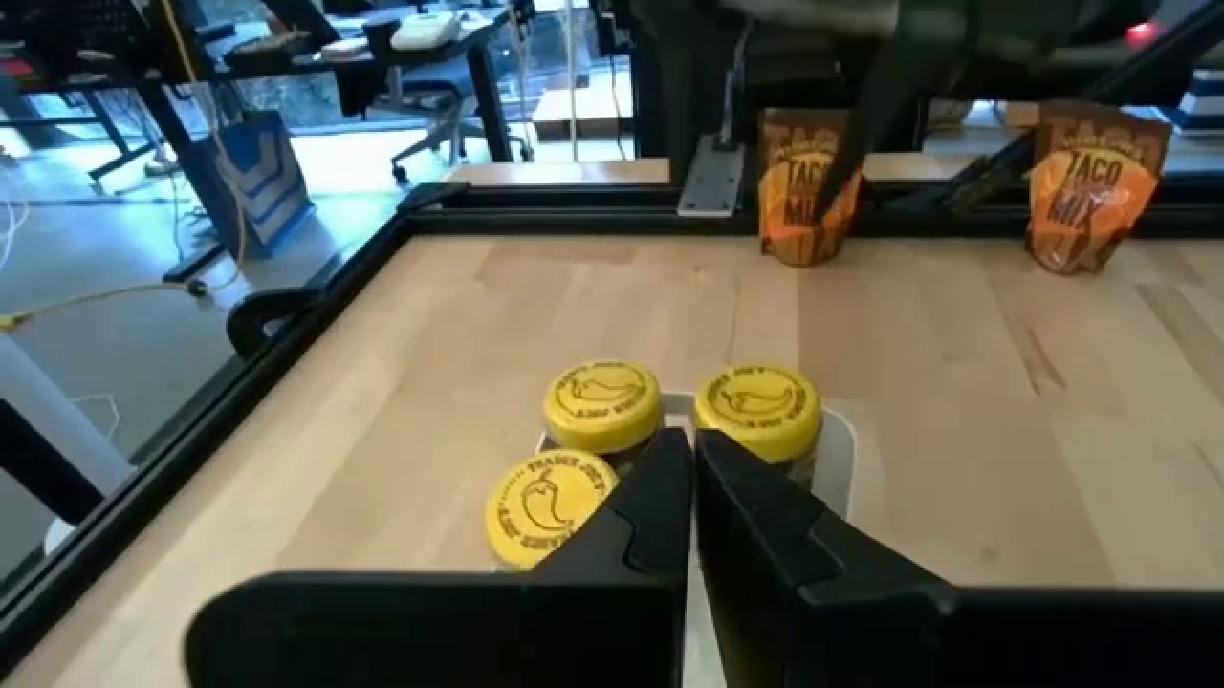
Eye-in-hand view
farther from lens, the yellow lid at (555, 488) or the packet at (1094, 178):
The packet
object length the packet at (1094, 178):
11.2 cm
